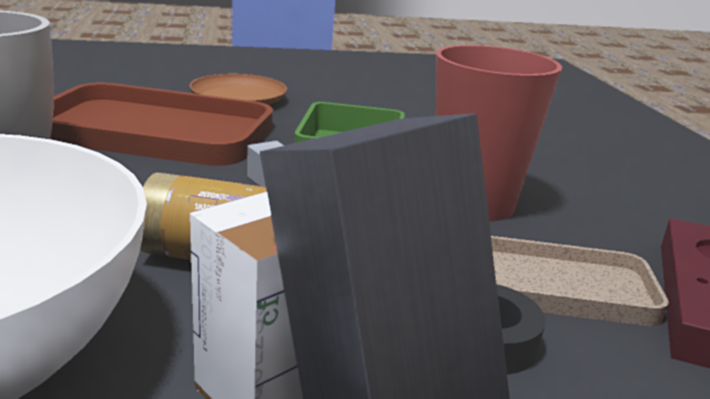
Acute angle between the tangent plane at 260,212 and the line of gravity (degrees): 90 deg
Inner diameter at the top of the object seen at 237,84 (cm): 10 cm
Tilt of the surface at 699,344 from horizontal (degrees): 90 deg
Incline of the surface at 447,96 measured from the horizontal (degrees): 83 deg
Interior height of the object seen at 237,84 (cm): 1 cm
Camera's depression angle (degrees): 25 deg
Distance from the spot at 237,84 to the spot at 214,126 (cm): 14 cm
